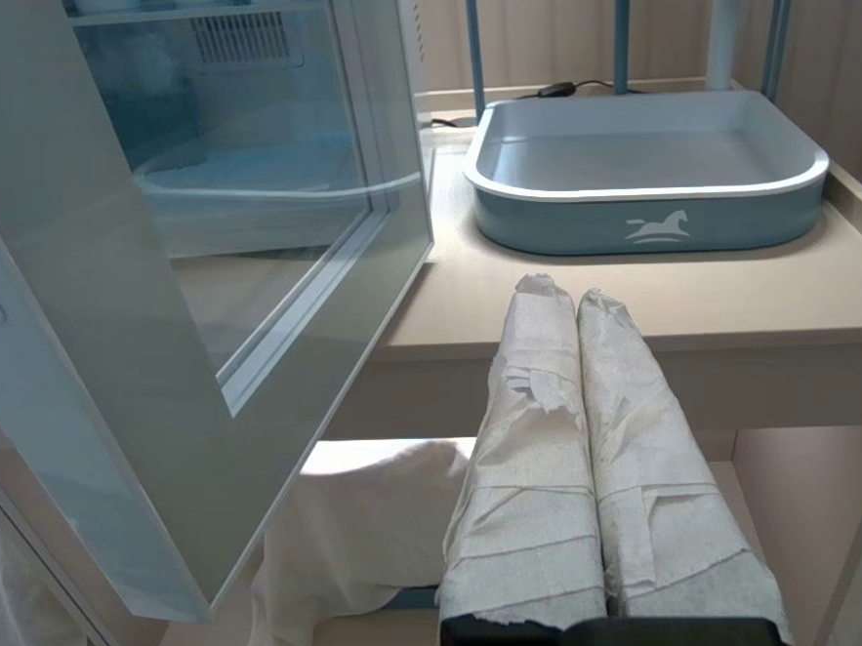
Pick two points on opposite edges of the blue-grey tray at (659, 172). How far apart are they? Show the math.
Actual span ≈ 32.5 cm
Opposite edges: (469, 179), (828, 166)
Span in pixels = √((828 - 469)² + (179 - 166)²) = 359 px
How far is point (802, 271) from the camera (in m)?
0.532
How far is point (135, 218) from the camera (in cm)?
22.3
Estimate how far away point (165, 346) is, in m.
0.241
